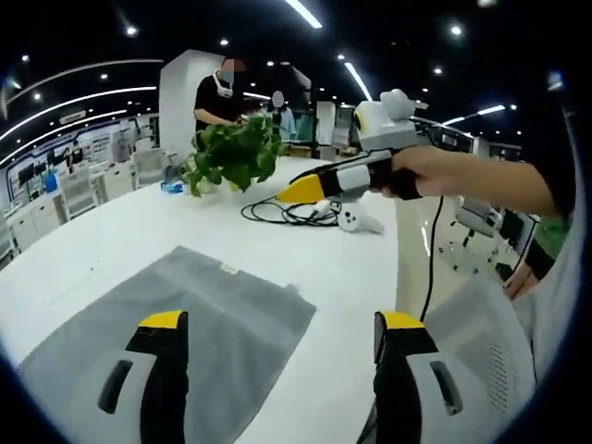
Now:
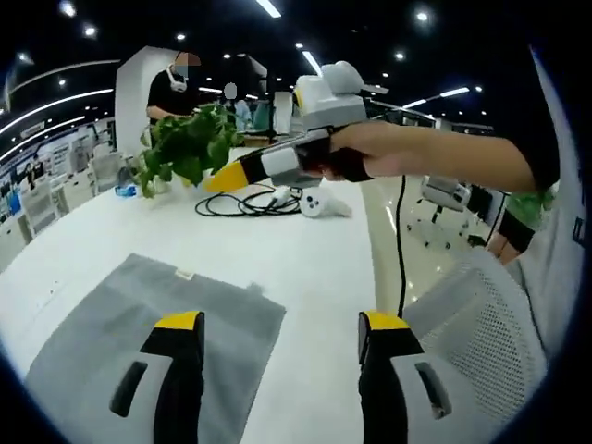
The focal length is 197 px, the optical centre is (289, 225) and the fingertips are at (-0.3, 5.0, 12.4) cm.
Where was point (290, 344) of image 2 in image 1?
[316, 338]
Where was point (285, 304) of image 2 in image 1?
[316, 304]
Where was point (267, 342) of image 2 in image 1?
[297, 334]
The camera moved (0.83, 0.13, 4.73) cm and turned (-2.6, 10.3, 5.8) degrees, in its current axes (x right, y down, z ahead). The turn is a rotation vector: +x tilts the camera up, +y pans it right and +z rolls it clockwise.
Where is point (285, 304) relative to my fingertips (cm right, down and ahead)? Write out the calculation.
In image 1: (316, 304)
Lens distortion: too large to triangulate
Depth by eye ~ 26.4 cm
Right of the camera ~ -0.6 cm
Down from the camera ~ 11.2 cm
Offset = (right, down, depth) - fingertips = (-0.6, 11.2, 26.4) - (-0.3, 5.0, 12.4) = (-0.3, 6.2, 14.0) cm
Would the fingertips close on that exact spot? no
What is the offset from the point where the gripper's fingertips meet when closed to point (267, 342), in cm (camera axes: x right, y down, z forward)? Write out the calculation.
In image 1: (297, 334)
Lens distortion: too large to triangulate
Depth by eye ~ 20.7 cm
Right of the camera ~ -2.7 cm
Down from the camera ~ 14.2 cm
Offset = (right, down, depth) - fingertips = (-2.7, 14.2, 20.7) - (-0.3, 5.0, 12.4) = (-2.4, 9.2, 8.3) cm
Would the fingertips close on that exact spot? no
